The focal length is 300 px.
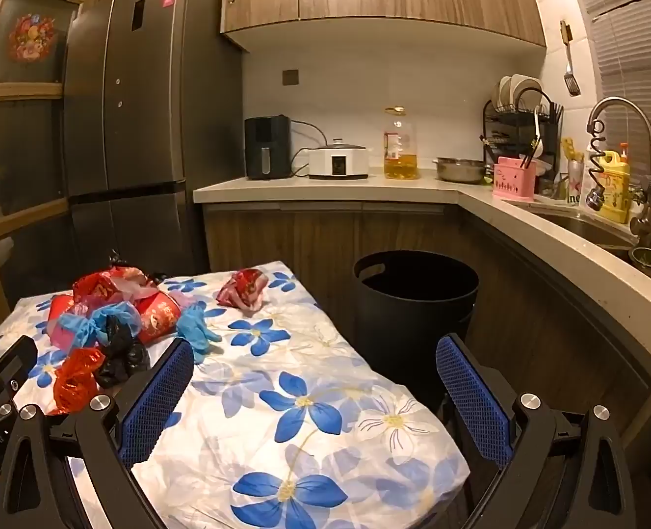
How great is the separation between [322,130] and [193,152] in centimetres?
70.3

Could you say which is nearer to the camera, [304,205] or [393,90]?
[304,205]

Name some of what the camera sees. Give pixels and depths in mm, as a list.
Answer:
- oil bottle [400,146]: 1235 mm
- kitchen counter [328,188]: 1002 mm
- black trash bin [414,308]: 402 mm

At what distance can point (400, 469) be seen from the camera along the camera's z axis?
0.787ft

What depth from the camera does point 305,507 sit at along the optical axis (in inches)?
8.19

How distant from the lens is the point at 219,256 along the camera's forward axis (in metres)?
1.161

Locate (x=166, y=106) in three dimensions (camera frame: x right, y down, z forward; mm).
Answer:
(-551, -548, 825)

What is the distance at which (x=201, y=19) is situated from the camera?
0.852 m

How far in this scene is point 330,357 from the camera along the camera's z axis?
0.415 metres

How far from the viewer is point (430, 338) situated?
0.418 metres

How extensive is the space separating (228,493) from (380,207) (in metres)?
0.952

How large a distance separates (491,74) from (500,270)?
4.164ft

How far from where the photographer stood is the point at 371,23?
985mm

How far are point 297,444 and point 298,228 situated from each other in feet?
2.862

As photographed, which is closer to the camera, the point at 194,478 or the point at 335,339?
the point at 194,478

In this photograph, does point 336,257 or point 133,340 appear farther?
point 336,257

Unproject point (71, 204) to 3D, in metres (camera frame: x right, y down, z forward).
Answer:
(-1.209, -0.277, 1.022)

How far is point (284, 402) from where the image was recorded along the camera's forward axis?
1.060 ft
